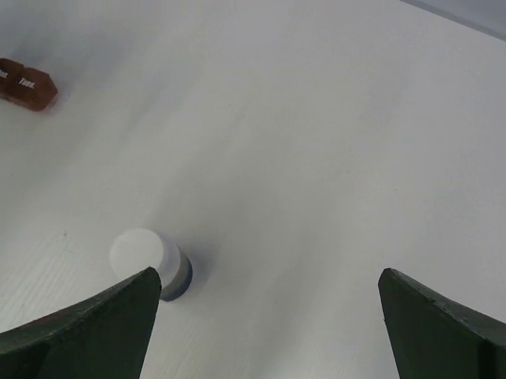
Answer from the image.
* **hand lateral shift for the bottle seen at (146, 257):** 9.1 centimeters left
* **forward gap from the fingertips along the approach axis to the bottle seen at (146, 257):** 7.3 centimeters
